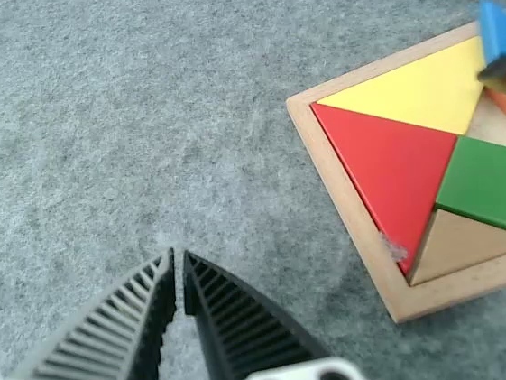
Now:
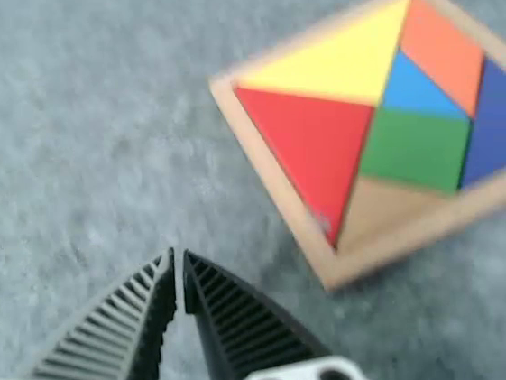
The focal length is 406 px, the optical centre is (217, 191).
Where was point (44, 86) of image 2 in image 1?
[122, 86]
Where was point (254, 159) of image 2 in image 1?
[328, 180]
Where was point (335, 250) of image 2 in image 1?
[408, 281]
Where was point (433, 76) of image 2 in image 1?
out of view
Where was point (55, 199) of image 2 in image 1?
[126, 197]
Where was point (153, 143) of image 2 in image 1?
[225, 152]
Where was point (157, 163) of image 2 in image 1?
[227, 173]
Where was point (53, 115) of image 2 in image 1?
[129, 116]
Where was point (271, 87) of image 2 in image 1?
[350, 109]
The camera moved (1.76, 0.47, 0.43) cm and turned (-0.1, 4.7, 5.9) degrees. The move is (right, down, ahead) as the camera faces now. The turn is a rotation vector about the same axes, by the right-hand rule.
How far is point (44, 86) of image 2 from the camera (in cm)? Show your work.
In image 1: (122, 86)
Lens distortion: small
Corrected for the turn = (122, 86) rotated by (0.1, -4.7, -5.9) degrees = (75, 95)
Disparity in x = 75 − 44 = 31 px
Pixels from centre = 75 − 217 = -142 px
Depth = (focal length × move right − pixels from centre × move ahead) / disparity = (406 × 1.76 − (-142) × 0.43) / 31 = (714.56 − (-61.06)) / 31 = 775.62 / 31 = 25.0 cm
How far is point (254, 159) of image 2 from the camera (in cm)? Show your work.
In image 1: (328, 180)
Lens distortion: small
Corrected for the turn = (328, 180) rotated by (0.1, -4.7, -5.9) degrees = (291, 170)
Disparity in x = 291 − 254 = 37 px
Pixels from centre = 291 − 217 = 74 px
Depth = (focal length × move right − pixels from centre × move ahead) / disparity = (406 × 1.76 − 74 × 0.43) / 37 = (714.56 − 31.82) / 37 = 682.74 / 37 = 18.5 cm
